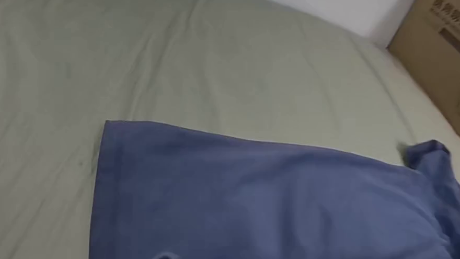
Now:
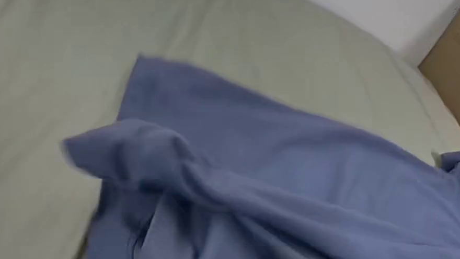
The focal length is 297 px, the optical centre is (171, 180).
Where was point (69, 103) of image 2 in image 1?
[53, 179]
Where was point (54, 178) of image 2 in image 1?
[52, 251]
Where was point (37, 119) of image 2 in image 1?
[29, 199]
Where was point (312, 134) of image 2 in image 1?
[268, 165]
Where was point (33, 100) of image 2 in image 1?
[23, 181]
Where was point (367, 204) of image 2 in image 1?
[322, 222]
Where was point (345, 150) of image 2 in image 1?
[300, 173]
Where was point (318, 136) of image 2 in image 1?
[274, 166]
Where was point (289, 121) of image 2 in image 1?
[245, 157]
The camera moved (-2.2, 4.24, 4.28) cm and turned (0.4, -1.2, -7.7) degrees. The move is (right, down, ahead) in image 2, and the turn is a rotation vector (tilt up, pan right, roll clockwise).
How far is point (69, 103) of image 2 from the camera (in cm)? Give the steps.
Same point in image 1: (53, 179)
Lens distortion: too large to triangulate
Depth ≈ 19.9 cm
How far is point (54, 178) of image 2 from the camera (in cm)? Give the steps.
Same point in image 1: (52, 251)
Lens distortion: too large to triangulate
Depth ≈ 16.2 cm
